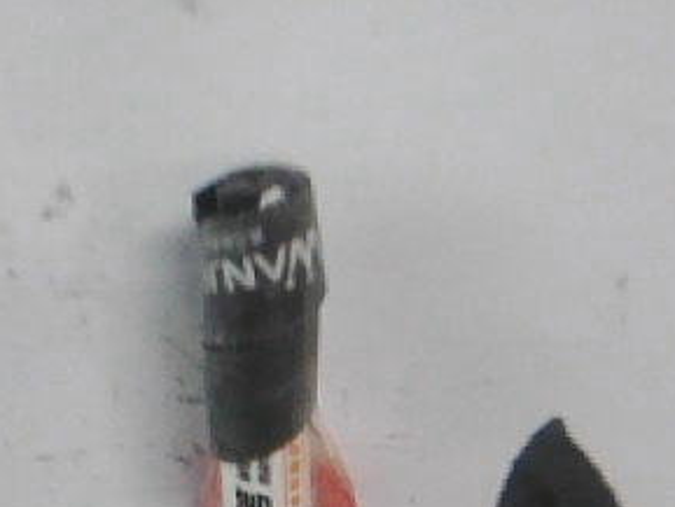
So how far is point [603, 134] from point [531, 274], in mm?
28 mm
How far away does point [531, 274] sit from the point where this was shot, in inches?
8.5 in
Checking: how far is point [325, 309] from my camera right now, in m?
0.217 m
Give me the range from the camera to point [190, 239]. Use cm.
21.1 cm
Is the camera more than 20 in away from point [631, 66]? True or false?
False
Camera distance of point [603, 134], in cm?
20.9 cm
